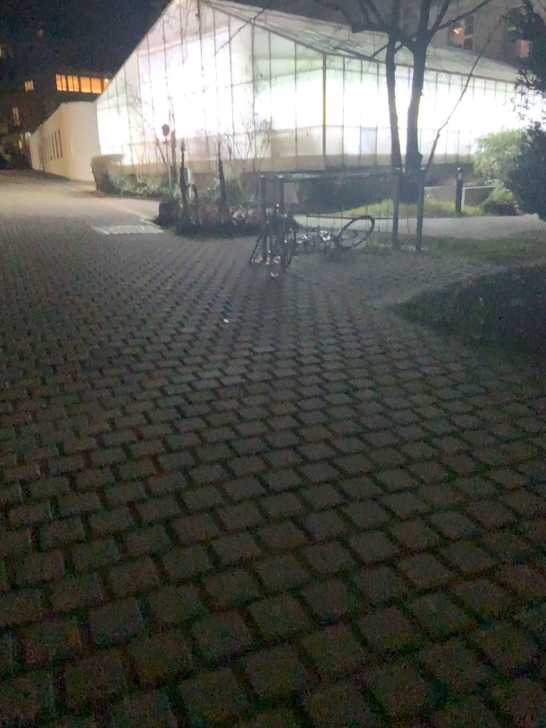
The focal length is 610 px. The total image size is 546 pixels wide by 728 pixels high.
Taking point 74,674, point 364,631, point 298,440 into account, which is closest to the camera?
point 74,674

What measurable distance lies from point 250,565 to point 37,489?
1.14 meters

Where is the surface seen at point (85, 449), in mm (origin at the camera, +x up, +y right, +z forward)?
(-489, -976, 3170)

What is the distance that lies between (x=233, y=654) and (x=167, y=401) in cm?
213

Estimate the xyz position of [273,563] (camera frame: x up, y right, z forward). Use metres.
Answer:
(-0.77, 0.00, 2.26)

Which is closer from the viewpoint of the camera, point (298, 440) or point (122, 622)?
point (122, 622)

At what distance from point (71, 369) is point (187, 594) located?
2.69 m

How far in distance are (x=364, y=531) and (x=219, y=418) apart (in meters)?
1.32

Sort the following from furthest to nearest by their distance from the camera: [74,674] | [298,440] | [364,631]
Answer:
[298,440], [364,631], [74,674]

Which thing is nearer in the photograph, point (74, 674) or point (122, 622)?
point (74, 674)

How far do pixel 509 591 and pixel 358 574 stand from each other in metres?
0.53

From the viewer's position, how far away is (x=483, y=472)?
116 inches

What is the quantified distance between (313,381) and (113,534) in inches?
79.9

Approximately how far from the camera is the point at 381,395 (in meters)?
3.93

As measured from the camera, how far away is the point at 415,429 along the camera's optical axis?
343 cm

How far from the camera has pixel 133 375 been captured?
4.27 metres

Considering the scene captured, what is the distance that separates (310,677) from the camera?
1763 mm

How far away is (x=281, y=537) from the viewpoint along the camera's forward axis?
2416 mm

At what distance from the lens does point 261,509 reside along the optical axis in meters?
2.61

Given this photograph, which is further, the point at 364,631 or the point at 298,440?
the point at 298,440

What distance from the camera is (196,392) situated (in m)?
3.94

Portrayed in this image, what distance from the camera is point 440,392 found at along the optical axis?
399cm

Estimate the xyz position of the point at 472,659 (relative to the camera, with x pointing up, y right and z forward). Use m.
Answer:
(-0.92, 0.61, 1.84)
